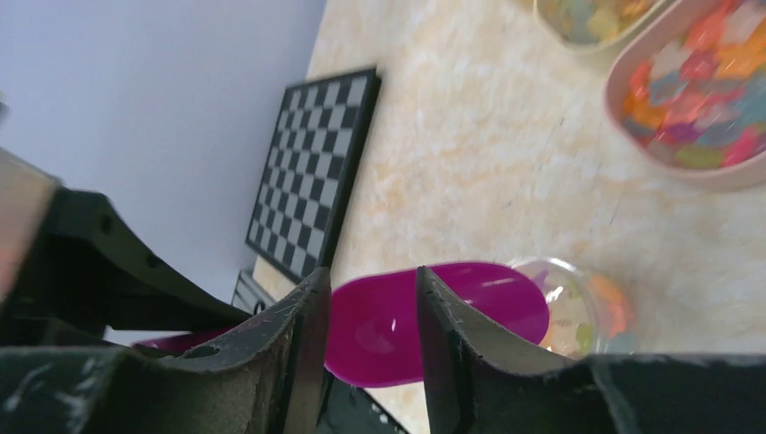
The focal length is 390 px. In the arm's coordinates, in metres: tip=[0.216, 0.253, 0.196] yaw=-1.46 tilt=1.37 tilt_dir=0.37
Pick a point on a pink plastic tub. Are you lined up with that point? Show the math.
Pink plastic tub: at (742, 175)
Where the gripper would land if lowered straight down: (590, 313)
Offset right in the picture ≈ 0.097 m
Offset up in the picture ≈ 0.057 m
Picture right, in the arm's axes = (cos(yaw), sin(yaw)) = (cos(-1.46), sin(-1.46)) = (0.111, -0.994)
Picture up, in the arm's axes = (-sin(yaw), cos(yaw)) = (0.994, 0.111)
Move = offset right × picture right + offset up × picture up = 0.097 × (0.111, -0.994) + 0.057 × (0.994, 0.111) = (0.067, -0.090) m
Goal = tip + move = (0.216, 0.253) + (0.067, -0.090) = (0.283, 0.163) m
Length of the move = √(0.067² + (-0.090)²) = 0.112 m
Lined up (within 0.02 m)? 0.112 ≥ 0.02, so no
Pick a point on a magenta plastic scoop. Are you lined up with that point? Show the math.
Magenta plastic scoop: at (373, 344)
Where the gripper would land if lowered straight down: (590, 313)
Offset right in the picture ≈ -0.043 m
Offset up in the picture ≈ -0.022 m
Picture right, in the arm's axes = (cos(yaw), sin(yaw)) = (cos(-1.46), sin(-1.46)) = (0.111, -0.994)
Picture up, in the arm's axes = (-sin(yaw), cos(yaw)) = (0.994, 0.111)
Move = offset right × picture right + offset up × picture up = -0.043 × (0.111, -0.994) + (-0.022) × (0.994, 0.111) = (-0.027, 0.040) m
Goal = tip + move = (0.216, 0.253) + (-0.027, 0.040) = (0.189, 0.293) m
Length of the move = √((-0.027)² + 0.040²) = 0.048 m
Lined up (within 0.02 m)? 0.048 ≥ 0.02, so no
